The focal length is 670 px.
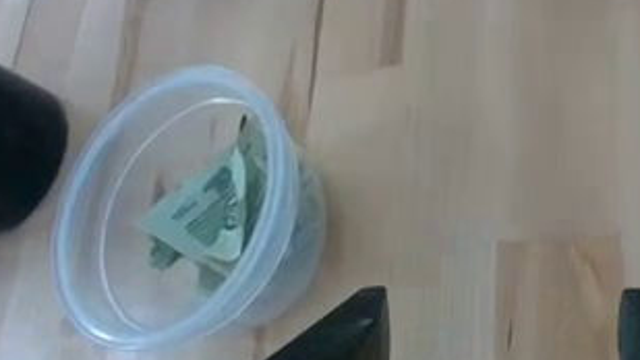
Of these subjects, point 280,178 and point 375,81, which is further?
point 375,81

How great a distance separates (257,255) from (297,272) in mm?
39

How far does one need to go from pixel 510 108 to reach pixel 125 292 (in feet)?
0.529

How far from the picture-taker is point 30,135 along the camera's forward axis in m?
0.375

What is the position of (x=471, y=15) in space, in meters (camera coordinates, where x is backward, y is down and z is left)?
(-0.268, -0.067, -0.062)

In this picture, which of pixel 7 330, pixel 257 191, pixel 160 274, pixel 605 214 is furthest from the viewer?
pixel 7 330

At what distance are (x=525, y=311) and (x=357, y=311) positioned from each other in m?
0.135

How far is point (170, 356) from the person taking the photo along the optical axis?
29.6cm

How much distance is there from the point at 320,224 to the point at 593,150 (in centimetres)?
10.7

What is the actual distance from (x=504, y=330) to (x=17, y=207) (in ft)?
0.893

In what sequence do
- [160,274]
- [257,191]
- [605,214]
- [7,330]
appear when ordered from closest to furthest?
1. [605,214]
2. [257,191]
3. [160,274]
4. [7,330]

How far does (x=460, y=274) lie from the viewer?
0.760 ft

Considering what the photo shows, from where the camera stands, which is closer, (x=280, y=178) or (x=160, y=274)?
(x=280, y=178)

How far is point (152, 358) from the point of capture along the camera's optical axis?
0.989 ft

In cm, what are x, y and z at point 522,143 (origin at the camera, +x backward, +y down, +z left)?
(-23.5, -1.3, -7.3)

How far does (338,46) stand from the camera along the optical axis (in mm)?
303

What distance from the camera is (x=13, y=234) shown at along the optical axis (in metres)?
0.387

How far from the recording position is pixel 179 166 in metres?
0.334

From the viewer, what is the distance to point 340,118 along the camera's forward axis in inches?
11.34

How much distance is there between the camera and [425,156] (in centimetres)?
25.7

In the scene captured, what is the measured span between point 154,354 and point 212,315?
0.094 metres

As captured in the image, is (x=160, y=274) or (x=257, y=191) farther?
(x=160, y=274)

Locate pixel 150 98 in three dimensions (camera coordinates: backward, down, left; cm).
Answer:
(-27.8, -3.2, 6.4)
